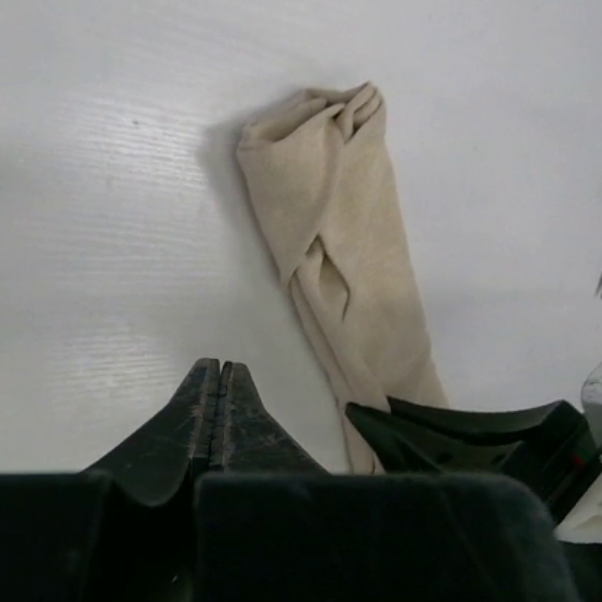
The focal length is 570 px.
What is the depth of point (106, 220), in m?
0.245
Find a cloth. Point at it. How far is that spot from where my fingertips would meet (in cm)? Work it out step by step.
Where the fingertips would meet: at (222, 370), depth ≈ 14.9 cm
Cloth: at (316, 164), depth ≈ 26.9 cm
Forward = object depth − fingertip depth = 26.9 − 14.9 = 12.0 cm
Right of the fingertips ≈ 4.0 cm
Down from the fingertips ≈ -8.5 cm
Distance = √(forward² + right² + down²) = √(12.0² + 4.0² + (-8.5)²) = 15.2 cm
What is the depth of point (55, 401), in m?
0.250
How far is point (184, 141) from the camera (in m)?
0.256
